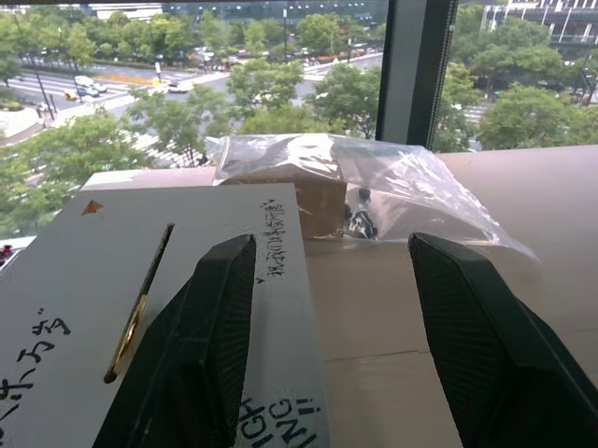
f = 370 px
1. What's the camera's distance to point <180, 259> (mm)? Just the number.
142
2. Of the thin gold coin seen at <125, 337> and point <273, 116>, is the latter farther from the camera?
yes
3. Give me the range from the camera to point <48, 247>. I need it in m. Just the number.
0.148
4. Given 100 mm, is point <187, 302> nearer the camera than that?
yes
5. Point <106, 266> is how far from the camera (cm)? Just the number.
13.9
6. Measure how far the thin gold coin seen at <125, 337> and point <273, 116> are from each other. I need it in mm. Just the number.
850
